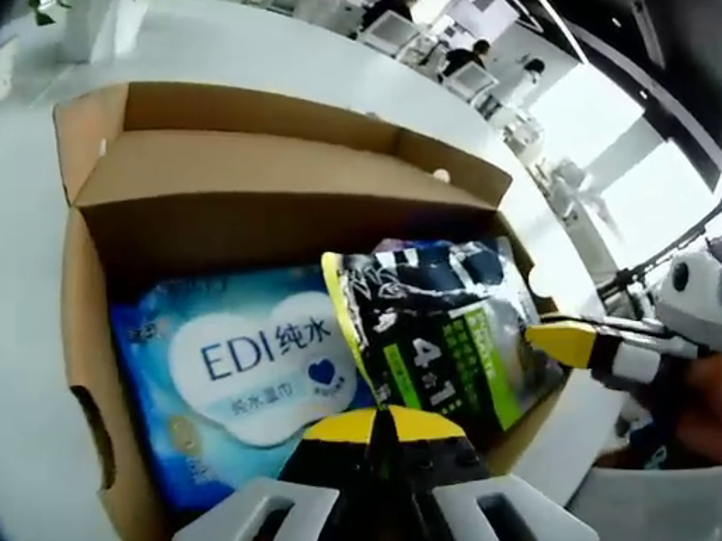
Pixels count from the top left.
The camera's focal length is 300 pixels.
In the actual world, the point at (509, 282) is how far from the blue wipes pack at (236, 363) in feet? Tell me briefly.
They're about 0.6 feet apart.

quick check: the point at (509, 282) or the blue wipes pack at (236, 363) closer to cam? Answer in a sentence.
It looks like the blue wipes pack at (236, 363) is nearer.

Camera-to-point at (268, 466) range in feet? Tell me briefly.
That's 0.4 feet.

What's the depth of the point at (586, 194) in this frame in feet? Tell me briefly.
The point at (586, 194) sits about 10.7 feet away.

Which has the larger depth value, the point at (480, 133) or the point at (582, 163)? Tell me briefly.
The point at (582, 163) is further away.

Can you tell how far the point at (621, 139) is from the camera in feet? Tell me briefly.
About 10.1 feet.

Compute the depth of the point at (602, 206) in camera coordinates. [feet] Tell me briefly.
The depth is 11.0 feet.

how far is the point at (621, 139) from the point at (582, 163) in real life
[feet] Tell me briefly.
3.0 feet

